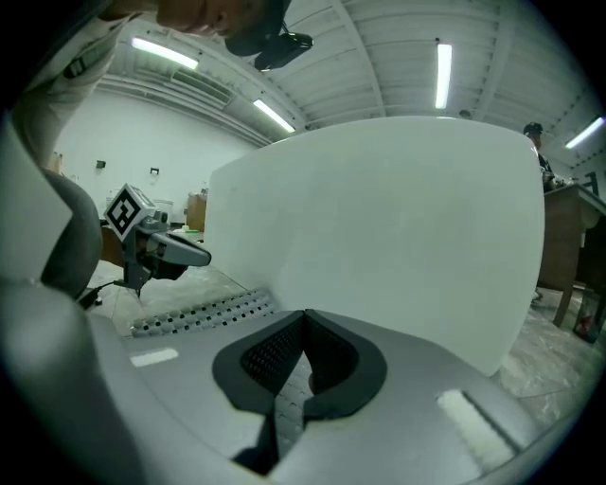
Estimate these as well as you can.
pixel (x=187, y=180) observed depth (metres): 2.373
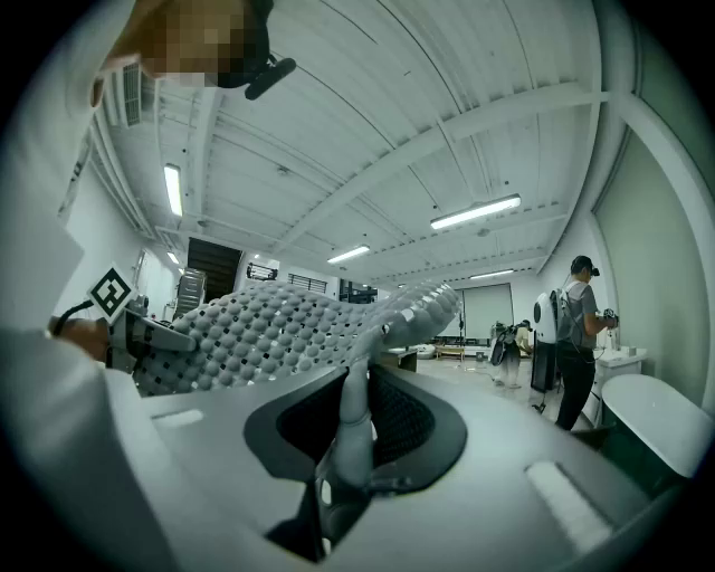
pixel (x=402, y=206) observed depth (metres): 2.755
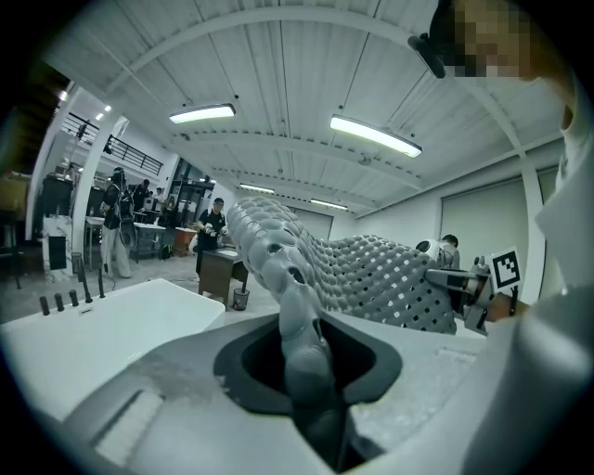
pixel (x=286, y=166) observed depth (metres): 3.113
